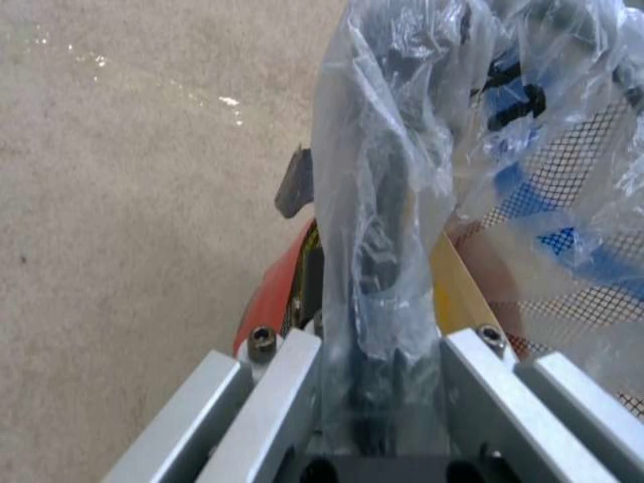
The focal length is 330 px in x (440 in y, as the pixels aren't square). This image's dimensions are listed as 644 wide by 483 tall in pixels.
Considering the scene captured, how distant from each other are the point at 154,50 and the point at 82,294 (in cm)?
32.5

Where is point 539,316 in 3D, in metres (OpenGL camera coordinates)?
(0.138, -0.037, -0.206)

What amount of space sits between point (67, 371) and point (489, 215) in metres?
0.420

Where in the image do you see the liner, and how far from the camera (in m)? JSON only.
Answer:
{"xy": [376, 202], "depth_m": 0.094}

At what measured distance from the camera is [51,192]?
40.6 cm

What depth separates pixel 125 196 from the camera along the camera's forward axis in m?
0.434

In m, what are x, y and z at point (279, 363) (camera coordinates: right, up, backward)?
(-0.011, -0.023, -0.083)

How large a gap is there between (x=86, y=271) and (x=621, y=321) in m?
0.490

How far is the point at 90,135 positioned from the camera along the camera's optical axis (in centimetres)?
44.8

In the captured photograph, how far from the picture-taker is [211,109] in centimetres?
53.0

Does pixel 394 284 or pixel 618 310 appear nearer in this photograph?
pixel 394 284

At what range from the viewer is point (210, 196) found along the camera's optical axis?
0.473 m

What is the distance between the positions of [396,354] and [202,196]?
430 mm

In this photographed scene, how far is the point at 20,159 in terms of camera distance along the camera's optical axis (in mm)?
407

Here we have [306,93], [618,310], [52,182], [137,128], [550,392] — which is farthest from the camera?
[306,93]

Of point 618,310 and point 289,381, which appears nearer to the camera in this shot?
point 289,381

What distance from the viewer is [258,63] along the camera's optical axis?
1.981ft

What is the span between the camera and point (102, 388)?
1.154 feet
